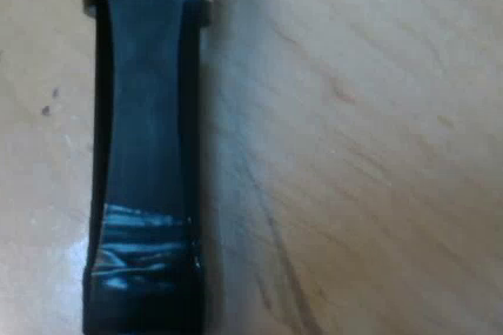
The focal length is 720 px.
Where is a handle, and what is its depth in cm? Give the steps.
Position in the image: (143, 267)
Endpoints: (94, 166), (198, 167)
Apparent span = √((198 − 94)² + (167 − 166)²) = 104 px
Real span ≈ 2.1 cm
Depth = focal length × real span ÷ apparent span = 720 × 2.1 ÷ 104 = 14.5 cm
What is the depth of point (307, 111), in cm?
17.6
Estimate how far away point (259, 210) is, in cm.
17.6
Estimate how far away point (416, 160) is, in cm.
17.8
